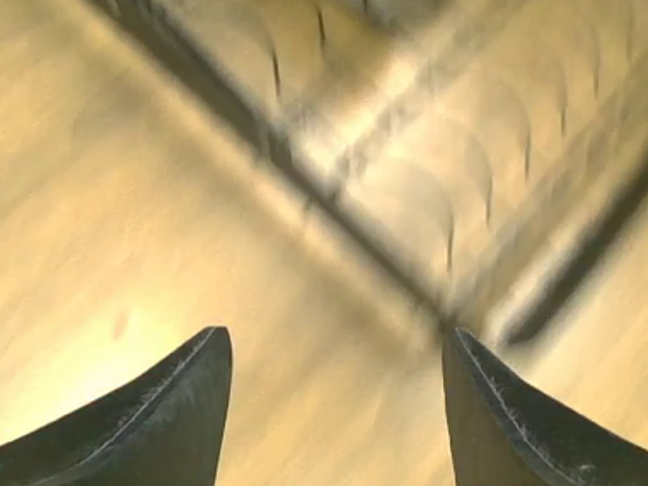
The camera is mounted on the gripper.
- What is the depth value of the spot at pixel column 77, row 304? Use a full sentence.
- From the lens, the spot at pixel column 77, row 304 is about 33.5 cm away.
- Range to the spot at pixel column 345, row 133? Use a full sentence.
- The distance from the camera to the spot at pixel column 345, row 133 comes out to 37.1 cm.
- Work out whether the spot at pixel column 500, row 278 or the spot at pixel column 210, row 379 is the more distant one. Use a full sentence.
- When the spot at pixel column 500, row 278 and the spot at pixel column 210, row 379 are compared by camera distance, the farther is the spot at pixel column 500, row 278.
